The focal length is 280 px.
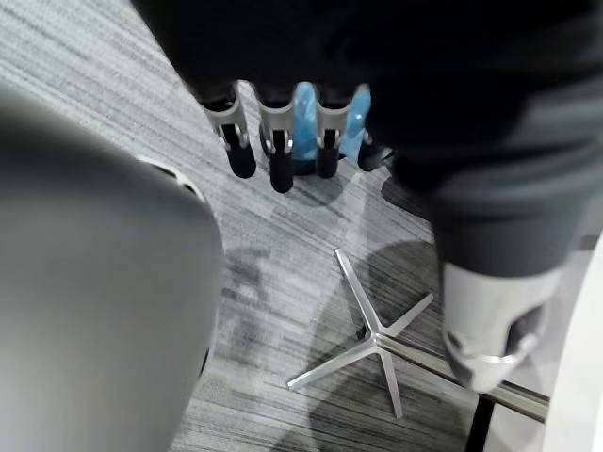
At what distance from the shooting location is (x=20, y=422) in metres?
0.08

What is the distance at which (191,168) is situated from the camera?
22.01 inches

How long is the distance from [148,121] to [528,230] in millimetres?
625

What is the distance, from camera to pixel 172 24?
0.06 meters

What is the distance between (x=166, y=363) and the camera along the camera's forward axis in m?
0.12

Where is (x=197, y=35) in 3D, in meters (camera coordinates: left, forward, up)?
(0.027, 0.067, 0.047)

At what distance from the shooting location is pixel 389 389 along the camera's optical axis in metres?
0.69

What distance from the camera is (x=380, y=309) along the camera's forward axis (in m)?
0.72

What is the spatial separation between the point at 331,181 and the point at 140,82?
0.43 metres

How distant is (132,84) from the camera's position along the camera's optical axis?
1.715 ft

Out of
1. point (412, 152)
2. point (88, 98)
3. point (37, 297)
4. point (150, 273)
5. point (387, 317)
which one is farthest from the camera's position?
point (387, 317)

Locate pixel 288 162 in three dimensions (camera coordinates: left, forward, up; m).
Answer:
(0.013, 0.162, 0.041)

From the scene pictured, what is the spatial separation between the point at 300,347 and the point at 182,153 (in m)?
0.47

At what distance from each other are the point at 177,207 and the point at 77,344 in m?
0.07

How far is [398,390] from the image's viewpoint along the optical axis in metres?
0.71

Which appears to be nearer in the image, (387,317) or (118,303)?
(118,303)

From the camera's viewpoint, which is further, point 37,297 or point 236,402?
point 236,402

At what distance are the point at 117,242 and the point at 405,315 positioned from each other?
703 millimetres

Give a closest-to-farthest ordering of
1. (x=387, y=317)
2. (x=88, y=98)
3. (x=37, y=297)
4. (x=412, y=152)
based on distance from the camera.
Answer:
1. (x=412, y=152)
2. (x=37, y=297)
3. (x=88, y=98)
4. (x=387, y=317)

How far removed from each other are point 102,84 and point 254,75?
23.52 inches

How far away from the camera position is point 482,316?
0.209ft

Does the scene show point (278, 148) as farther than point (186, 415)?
No

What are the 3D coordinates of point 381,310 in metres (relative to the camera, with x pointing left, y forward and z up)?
(-0.178, 0.724, -0.193)
